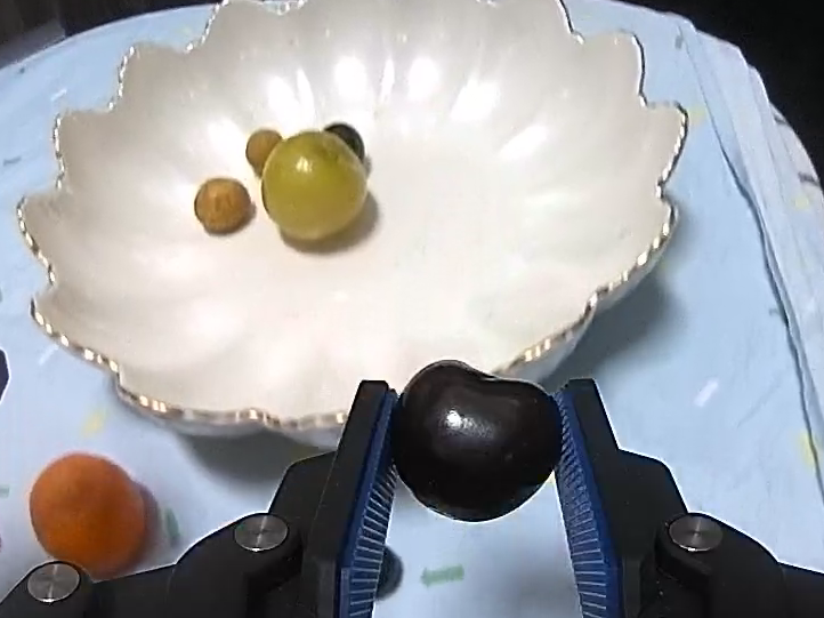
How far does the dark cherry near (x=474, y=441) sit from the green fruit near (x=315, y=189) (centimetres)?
20.6 cm or so.

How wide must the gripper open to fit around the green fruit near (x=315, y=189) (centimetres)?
It measures about 4.5 cm.

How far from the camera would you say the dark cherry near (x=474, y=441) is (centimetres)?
The dark cherry near (x=474, y=441) sits about 10.6 cm away.

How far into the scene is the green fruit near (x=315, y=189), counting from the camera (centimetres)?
It's about 29.5 cm away.

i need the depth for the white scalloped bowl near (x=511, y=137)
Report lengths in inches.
About 14.0 in from the camera.

